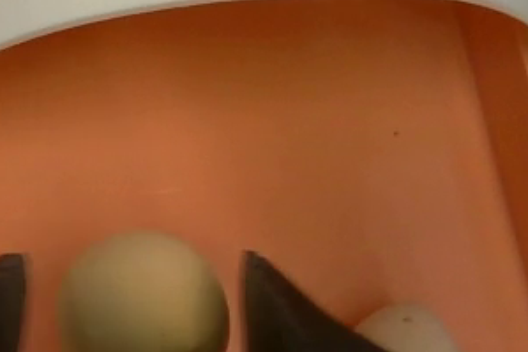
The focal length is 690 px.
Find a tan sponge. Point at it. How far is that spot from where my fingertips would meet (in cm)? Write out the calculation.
Where the fingertips would meet: pixel (131, 271), depth ≈ 14.9 cm
Tan sponge: pixel (145, 317), depth ≈ 13.8 cm
Ahead = object depth − fingertip depth = 13.8 − 14.9 = -1.1 cm
Right of the fingertips ≈ 0.3 cm
Down from the fingertips ≈ 0.8 cm
Distance = √(ahead² + right² + down²) = √((-1.1)² + 0.3² + 0.8²) = 1.4 cm
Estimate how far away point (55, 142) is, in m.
0.210
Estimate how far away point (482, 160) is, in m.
0.223
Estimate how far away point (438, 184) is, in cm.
21.9
